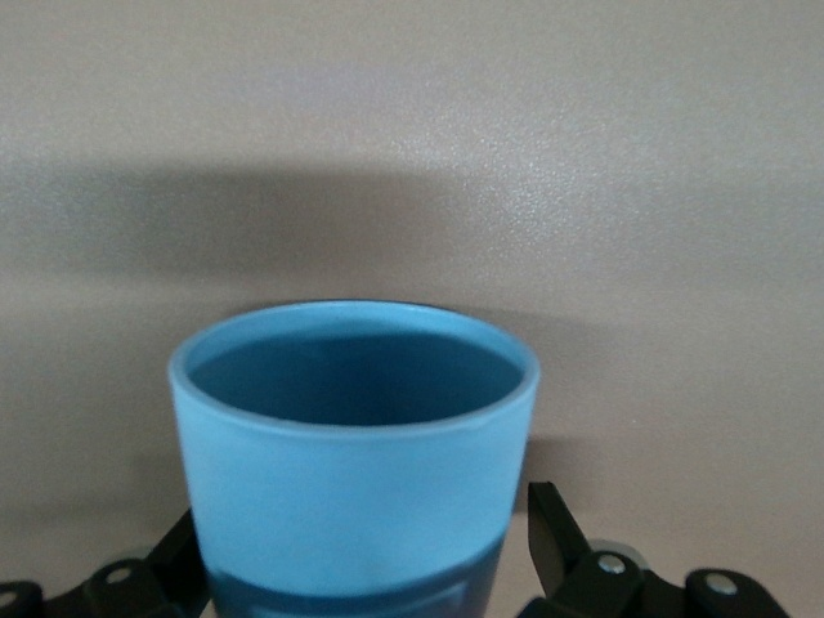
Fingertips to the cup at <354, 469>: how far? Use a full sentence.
The straight-line distance between the gripper tips and the cup at <354, 469> is 8 cm.
